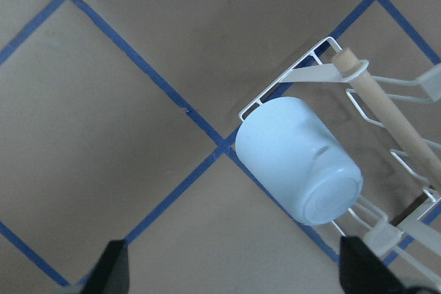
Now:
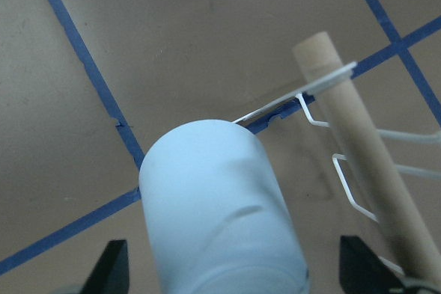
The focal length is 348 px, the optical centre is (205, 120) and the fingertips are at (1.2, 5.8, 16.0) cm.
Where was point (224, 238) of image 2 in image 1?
[316, 168]
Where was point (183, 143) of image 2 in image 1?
[265, 120]
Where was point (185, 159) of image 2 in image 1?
[272, 131]
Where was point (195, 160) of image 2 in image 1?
[278, 129]
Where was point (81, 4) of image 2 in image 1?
[132, 30]
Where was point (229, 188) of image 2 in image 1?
[306, 140]
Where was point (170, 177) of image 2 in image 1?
[266, 144]
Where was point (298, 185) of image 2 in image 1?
[325, 116]
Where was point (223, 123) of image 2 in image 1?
[283, 100]
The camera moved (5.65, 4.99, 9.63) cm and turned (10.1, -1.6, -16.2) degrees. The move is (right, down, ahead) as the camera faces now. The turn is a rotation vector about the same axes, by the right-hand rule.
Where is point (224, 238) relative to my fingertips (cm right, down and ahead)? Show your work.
Match in image 1: (316, 168)
Lens distortion: small
Without the rotation = (316, 168) rotated by (-10.1, 1.6, 16.2) degrees = (305, 266)
Disparity in x = 305 − 224 = 81 px
Pixels from centre = 305 − 205 = 100 px
Depth = (focal length × move right − pixels from centre × move ahead) ÷ disparity = (348 × 5.65 − 100 × 9.63) ÷ 81 = (1966.2 − 963) ÷ 81 = 1003.2 ÷ 81 = 12.4 cm
Right of the camera = (x − centre x) × depth ÷ focal length = (224 − 205) × 12.4 ÷ 348 = 0.7 cm
Down from the camera = (y − centre y) × depth ÷ focal length = (238 − 120) × 12.4 ÷ 348 = 4.2 cm
Offset = (right, down, depth) − fingertips = (0.7, 4.2, 12.4) − (1.2, 5.8, 16.0) = (-0.5, -1.6, -3.6) cm
If I closed now, would that point be between the fingertips? no
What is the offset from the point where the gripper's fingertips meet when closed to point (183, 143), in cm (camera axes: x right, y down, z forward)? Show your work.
Match in image 1: (265, 120)
Lens distortion: small
Without the rotation = (265, 120) rotated by (-10.1, 1.6, 16.2) degrees = (265, 200)
Disparity in x = 265 − 183 = 82 px
Pixels from centre = 265 − 205 = 60 px
Depth = (focal length × move right − pixels from centre × move ahead) ÷ disparity = (348 × 5.65 − 60 × 9.63) ÷ 82 = (1966.2 − 577.8) ÷ 82 = 1388.4 ÷ 82 = 16.9 cm
Right of the camera = (x − centre x) × depth ÷ focal length = (183 − 205) × 16.9 ÷ 348 = -1.1 cm
Down from the camera = (y − centre y) × depth ÷ focal length = (143 − 120) × 16.9 ÷ 348 = 1.1 cm
Offset = (right, down, depth) − fingertips = (-1.1, 1.1, 16.9) − (1.2, 5.8, 16.0) = (-2.3, -4.7, 0.9) cm
If I closed now, would that point be between the fingertips? no
